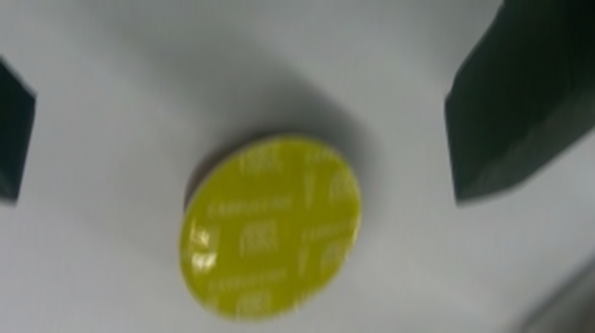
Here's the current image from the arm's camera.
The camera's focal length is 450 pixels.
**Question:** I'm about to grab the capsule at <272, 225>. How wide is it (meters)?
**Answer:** about 0.053 meters

